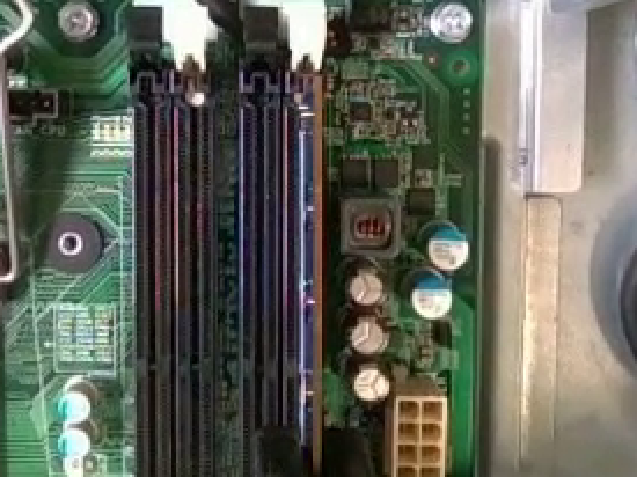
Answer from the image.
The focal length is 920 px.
depth of the spot at (251,283)
Roughly is fine.
Answer:
7 inches
What depth does the camera see the spot at (61,380) at? Roughly is fine.
Answer:
7 inches
If you stretched a string from the spot at (510,142) straight to the spot at (309,228), how long would it be? Roughly is fine.
Answer:
2 inches
What's the camera's distance to the spot at (309,228)? Roughly is fine.
Answer:
7 inches
